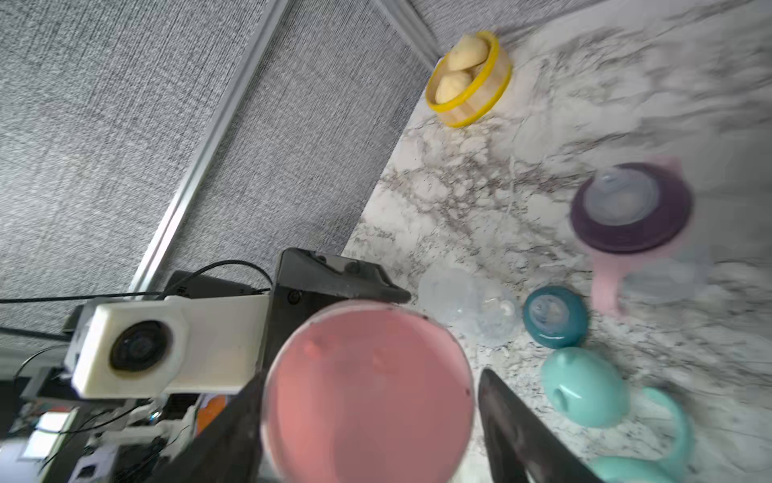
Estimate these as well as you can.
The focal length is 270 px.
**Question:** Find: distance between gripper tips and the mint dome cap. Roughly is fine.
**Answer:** 26 cm.

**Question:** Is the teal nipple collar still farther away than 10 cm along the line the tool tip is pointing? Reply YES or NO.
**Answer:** YES.

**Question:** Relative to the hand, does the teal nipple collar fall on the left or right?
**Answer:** Right.

